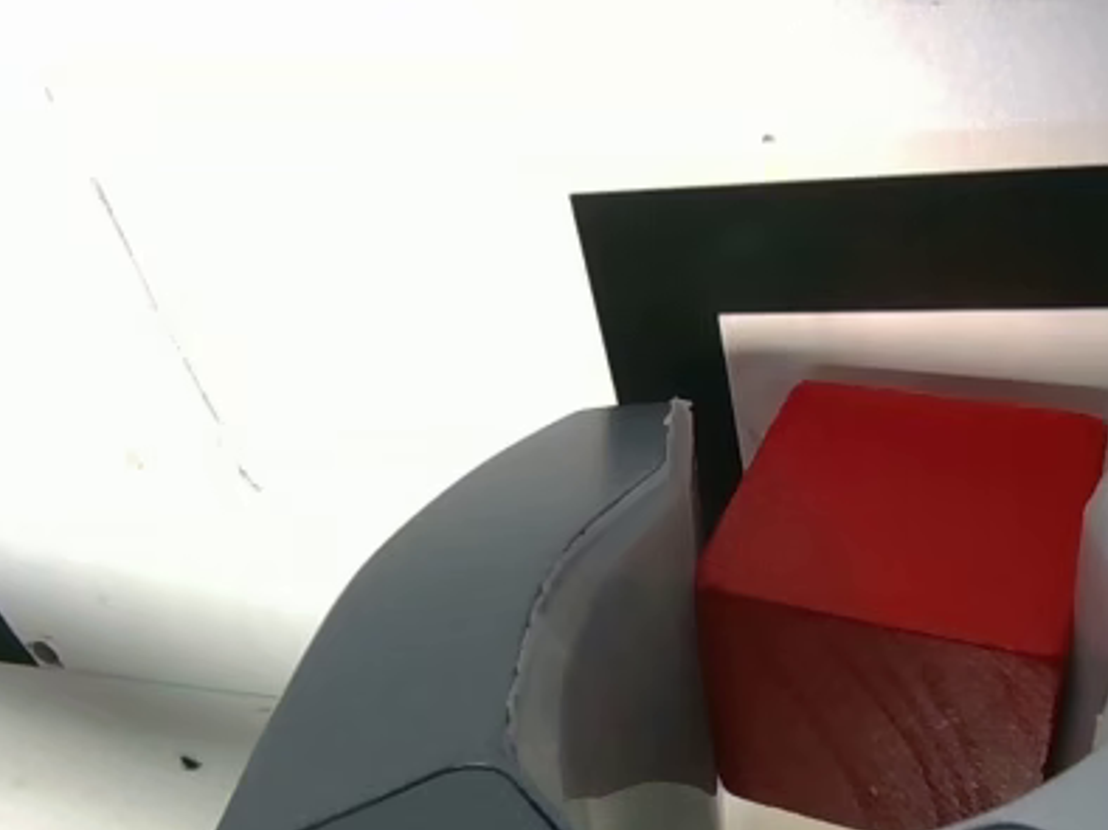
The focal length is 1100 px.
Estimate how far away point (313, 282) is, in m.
0.169
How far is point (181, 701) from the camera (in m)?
0.256
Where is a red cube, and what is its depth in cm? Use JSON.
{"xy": [887, 569], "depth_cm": 11.8}
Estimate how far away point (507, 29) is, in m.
0.136
